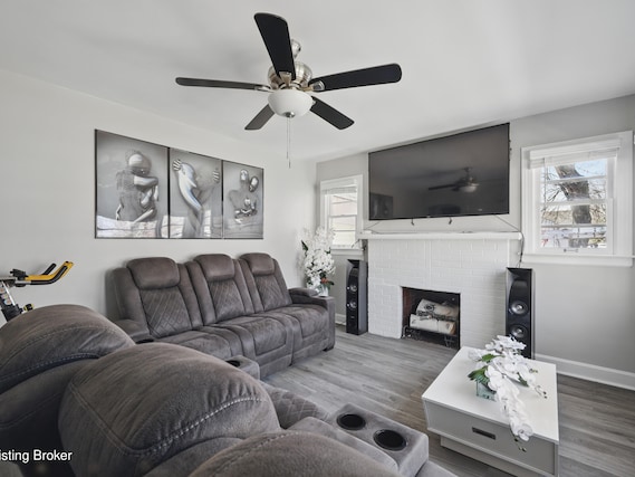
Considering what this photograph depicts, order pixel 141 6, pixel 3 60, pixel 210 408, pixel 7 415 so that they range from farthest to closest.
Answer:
pixel 3 60 → pixel 141 6 → pixel 7 415 → pixel 210 408

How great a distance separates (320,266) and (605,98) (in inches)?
136

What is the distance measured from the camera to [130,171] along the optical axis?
2.85 m

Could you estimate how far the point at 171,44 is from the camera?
6.47ft

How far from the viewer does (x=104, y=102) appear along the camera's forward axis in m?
2.70

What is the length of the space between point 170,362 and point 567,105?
4.01m

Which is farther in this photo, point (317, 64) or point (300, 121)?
point (300, 121)

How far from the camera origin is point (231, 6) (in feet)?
5.50

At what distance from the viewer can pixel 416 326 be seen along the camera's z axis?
404cm

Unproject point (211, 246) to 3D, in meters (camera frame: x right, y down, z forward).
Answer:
(-1.29, 0.09, 3.59)

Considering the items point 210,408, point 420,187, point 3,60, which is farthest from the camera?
point 420,187

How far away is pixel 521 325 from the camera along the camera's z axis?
296 cm

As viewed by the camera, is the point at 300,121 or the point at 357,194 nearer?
the point at 300,121

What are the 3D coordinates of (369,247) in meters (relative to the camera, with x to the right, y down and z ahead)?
(0.75, 0.13, 4.41)

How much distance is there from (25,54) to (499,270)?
4.56m

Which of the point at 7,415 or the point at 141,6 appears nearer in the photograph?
the point at 7,415

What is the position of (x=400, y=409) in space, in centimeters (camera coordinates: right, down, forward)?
(64, 133, 238)

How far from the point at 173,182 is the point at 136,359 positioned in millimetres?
3007

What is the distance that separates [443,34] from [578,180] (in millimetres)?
2206

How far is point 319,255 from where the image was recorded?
14.5 ft

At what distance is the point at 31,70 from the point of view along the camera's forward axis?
2.21m

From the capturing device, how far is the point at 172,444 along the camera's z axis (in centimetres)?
43

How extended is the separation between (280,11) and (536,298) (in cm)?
349
